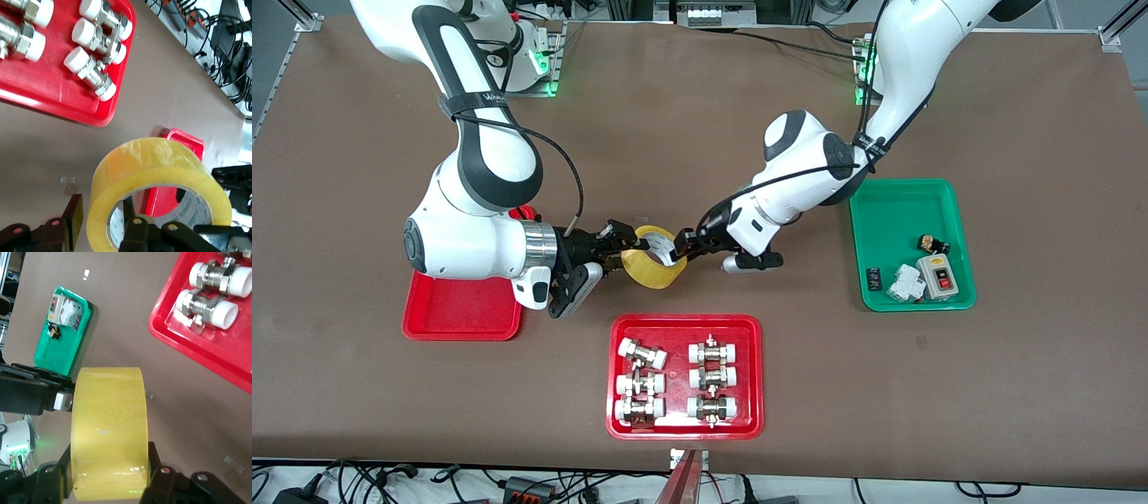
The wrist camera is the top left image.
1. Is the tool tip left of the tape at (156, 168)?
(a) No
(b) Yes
(b) Yes
